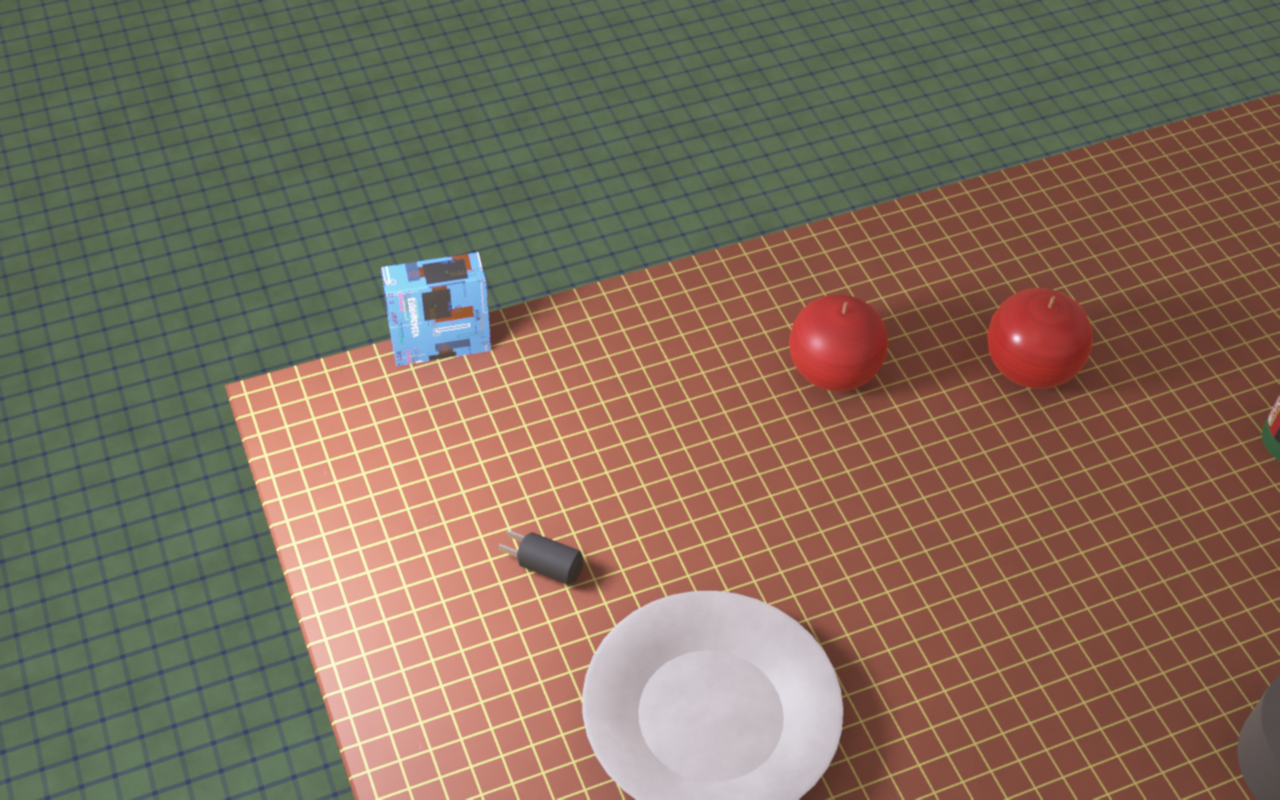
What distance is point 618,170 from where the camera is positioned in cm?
264.2

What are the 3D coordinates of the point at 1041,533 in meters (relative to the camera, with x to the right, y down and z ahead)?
(0.287, 0.096, 1.165)

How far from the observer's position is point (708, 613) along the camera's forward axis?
1.099 metres

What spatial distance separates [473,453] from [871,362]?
0.988ft

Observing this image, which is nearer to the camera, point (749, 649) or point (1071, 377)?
point (749, 649)

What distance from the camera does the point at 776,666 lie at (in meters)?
1.083

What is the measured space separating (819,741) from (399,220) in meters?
1.672

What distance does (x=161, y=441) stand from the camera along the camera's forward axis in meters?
2.275

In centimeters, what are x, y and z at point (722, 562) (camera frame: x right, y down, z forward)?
(5.8, 11.4, 114.3)

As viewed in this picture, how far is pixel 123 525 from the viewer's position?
7.171ft

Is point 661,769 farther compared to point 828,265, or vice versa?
point 828,265

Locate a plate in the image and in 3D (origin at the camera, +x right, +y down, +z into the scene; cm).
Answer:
(712,701), at (4.8, 19.8, 107.0)

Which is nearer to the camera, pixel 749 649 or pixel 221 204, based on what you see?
pixel 749 649

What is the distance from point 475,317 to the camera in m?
1.225

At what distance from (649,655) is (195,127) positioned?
6.111 ft

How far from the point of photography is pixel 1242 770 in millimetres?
1051

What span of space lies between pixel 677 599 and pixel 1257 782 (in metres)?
0.388

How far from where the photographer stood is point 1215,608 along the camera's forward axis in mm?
1130
